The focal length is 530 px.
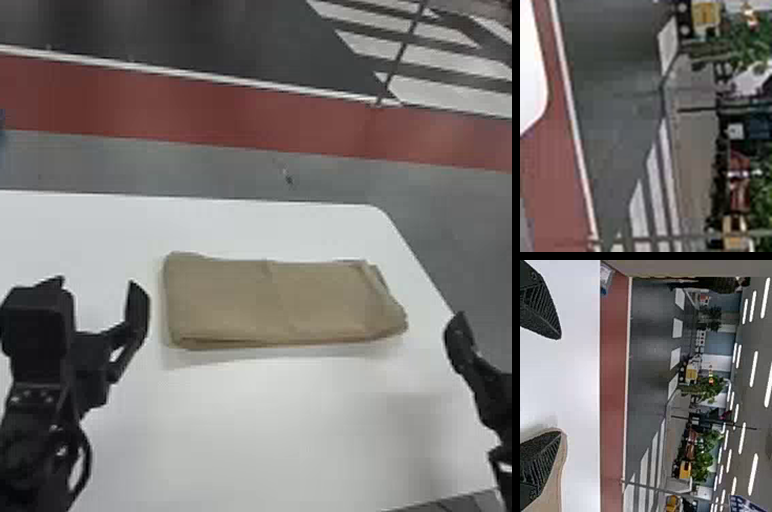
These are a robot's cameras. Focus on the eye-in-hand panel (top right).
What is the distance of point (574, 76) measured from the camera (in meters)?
3.45

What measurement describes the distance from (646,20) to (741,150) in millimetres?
8750

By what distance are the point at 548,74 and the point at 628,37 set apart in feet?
7.21

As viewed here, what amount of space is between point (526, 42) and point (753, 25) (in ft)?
29.00

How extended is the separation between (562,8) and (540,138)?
3.086 ft

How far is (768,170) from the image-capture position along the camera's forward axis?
44.751ft

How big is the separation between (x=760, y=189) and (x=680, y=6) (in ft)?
17.43

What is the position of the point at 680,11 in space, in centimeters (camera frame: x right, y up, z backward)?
(59.2, 192.4, -884.8)

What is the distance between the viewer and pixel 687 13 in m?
9.01

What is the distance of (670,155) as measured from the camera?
673.6 cm

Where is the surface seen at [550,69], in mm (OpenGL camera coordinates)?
(-520, 316, -3042)

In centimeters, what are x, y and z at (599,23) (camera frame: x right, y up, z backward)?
(-34.4, 79.2, -414.2)

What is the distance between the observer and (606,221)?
3.83 metres

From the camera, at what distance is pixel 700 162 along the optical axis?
9660mm

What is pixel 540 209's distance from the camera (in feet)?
8.93

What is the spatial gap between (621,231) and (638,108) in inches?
56.10

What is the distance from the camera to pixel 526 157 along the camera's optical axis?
2.62 metres

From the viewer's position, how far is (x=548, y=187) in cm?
284.2
